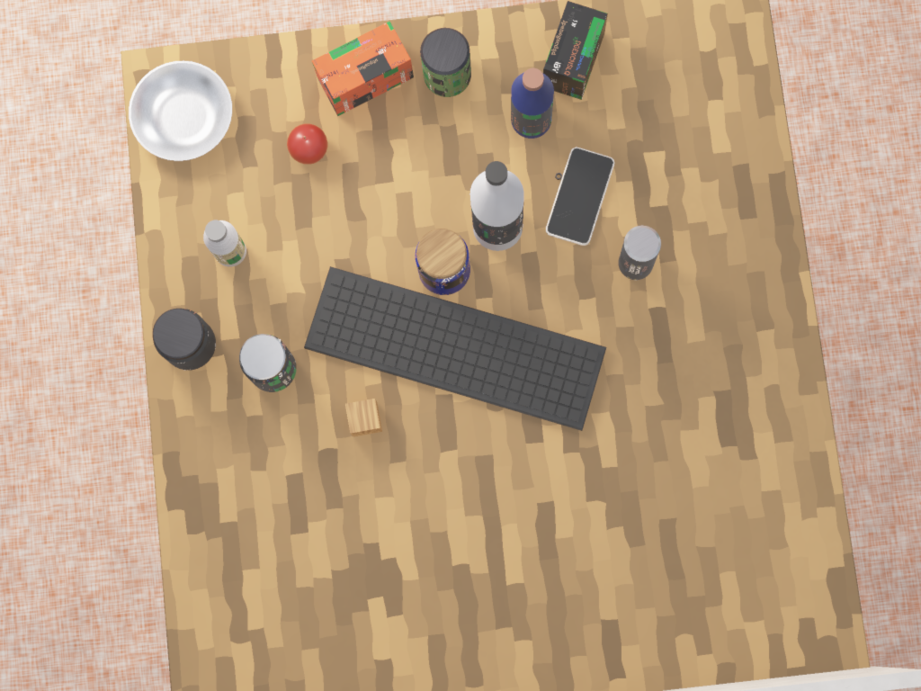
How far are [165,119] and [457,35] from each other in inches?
18.73

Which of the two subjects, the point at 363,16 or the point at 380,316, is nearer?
the point at 380,316

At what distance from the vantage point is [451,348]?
2.49 meters

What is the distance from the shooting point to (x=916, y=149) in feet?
10.52

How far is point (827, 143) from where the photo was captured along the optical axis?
3213 millimetres

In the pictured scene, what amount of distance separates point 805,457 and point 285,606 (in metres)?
0.80

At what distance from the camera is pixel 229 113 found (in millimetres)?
2549

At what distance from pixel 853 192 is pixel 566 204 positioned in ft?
2.92

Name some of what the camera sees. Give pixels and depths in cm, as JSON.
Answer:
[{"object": "bowl", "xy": [180, 111], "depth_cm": 258.2}, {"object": "block", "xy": [363, 417], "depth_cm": 245.0}]

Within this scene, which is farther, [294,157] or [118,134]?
[118,134]

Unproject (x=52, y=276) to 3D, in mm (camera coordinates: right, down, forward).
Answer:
(-784, -132, 3210)

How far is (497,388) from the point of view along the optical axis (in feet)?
8.14

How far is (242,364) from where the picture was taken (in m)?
2.40

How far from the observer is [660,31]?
258.7 cm

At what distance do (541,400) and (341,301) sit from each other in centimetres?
33.6

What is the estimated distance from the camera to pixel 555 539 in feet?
8.06

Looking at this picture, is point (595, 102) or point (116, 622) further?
point (116, 622)

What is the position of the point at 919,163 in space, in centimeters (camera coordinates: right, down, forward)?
(87.9, -34.9, 320.1)
